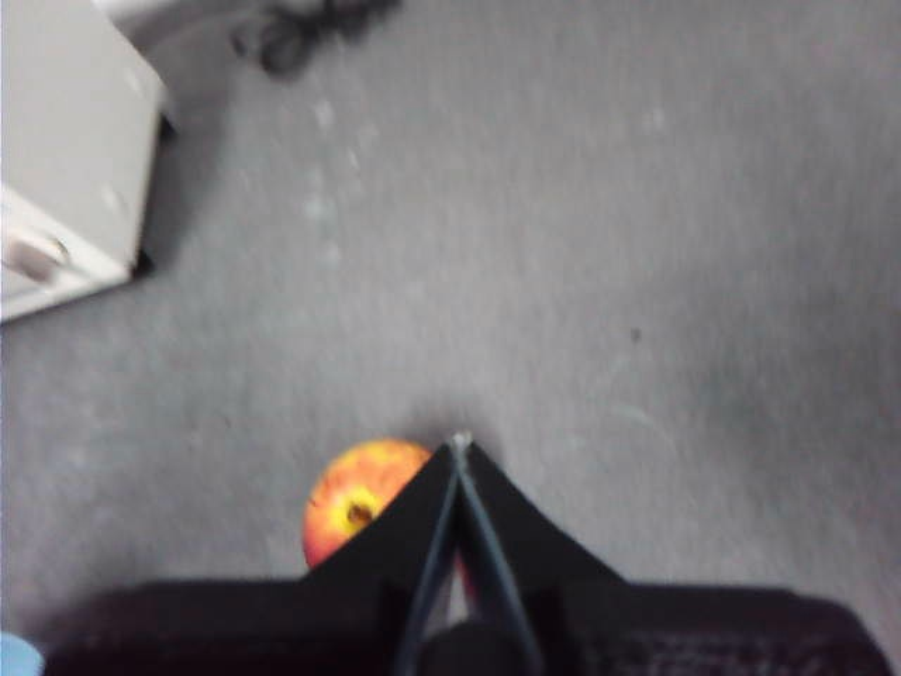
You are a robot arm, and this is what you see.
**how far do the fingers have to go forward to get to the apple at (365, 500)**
Still 115 mm.

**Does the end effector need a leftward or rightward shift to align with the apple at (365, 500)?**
My answer: left.

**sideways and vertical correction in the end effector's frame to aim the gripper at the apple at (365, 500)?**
The gripper should go 41 mm to the left and 93 mm down.

